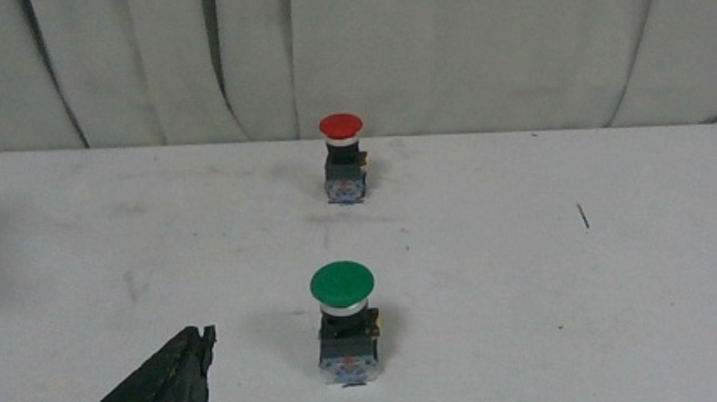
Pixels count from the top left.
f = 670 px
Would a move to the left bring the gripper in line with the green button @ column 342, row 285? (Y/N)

Y

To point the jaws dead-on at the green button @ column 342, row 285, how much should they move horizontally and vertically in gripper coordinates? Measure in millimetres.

45 millimetres to the left / 185 millimetres down

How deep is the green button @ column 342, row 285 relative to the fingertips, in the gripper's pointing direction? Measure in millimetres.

about 238 millimetres

